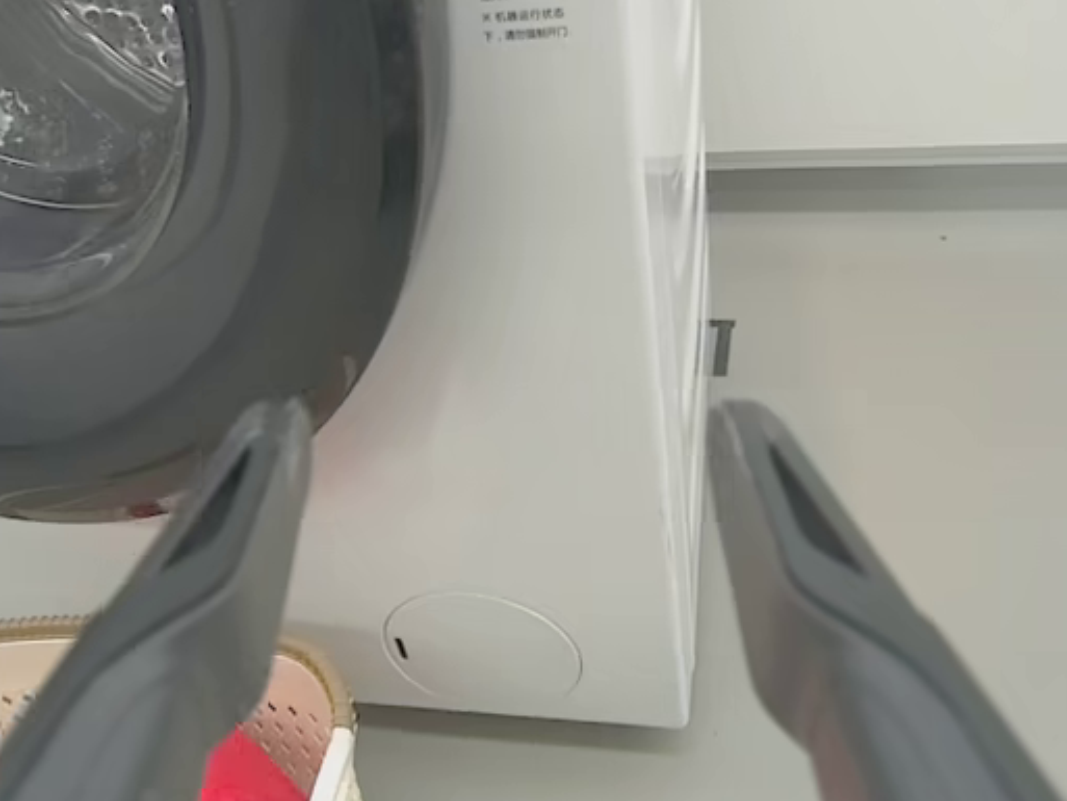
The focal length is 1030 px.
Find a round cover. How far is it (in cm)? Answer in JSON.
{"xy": [481, 648], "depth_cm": 55.2}
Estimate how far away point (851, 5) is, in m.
0.86
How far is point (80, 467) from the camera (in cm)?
45.6
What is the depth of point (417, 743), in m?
0.62
